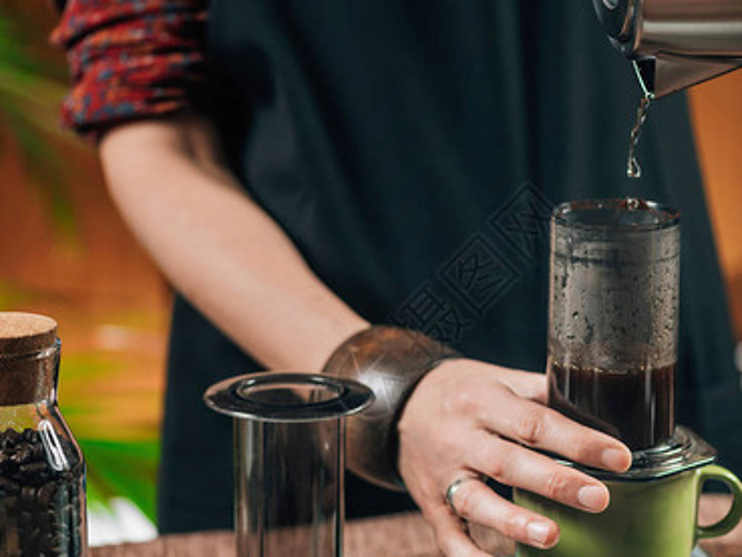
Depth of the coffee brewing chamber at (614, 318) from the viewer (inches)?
38.5 in
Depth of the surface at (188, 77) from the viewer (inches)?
53.0 in
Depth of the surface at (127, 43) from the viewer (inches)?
52.7 in
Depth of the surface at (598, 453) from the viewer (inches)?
38.3 in
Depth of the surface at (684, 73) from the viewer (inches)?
38.7 in
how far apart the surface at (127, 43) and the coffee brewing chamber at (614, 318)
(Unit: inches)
20.3 in
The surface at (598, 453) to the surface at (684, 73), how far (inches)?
8.0 in
